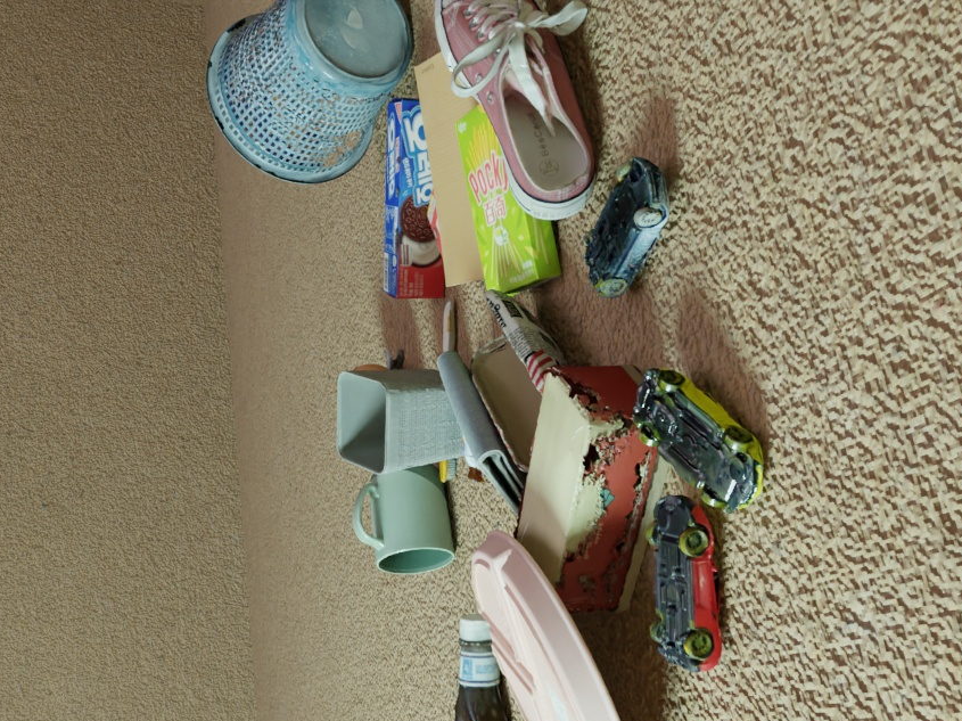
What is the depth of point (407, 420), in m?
0.988
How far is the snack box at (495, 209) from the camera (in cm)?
86.1
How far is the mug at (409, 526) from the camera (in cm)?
111.5
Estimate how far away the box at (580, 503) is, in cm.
72.4
